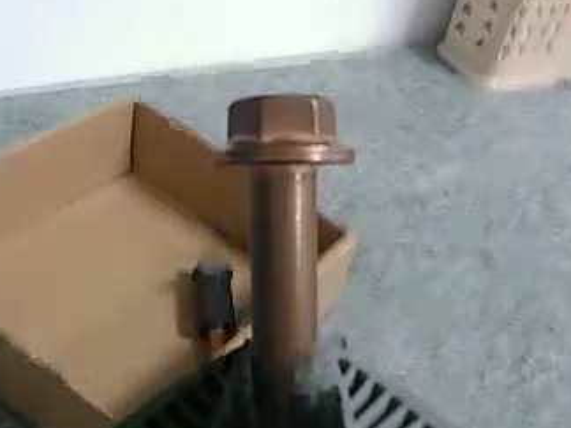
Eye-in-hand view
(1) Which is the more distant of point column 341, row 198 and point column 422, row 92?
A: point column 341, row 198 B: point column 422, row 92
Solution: B
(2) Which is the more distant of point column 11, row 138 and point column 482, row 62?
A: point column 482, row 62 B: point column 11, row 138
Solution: A
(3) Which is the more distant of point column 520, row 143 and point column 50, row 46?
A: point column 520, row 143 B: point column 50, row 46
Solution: A
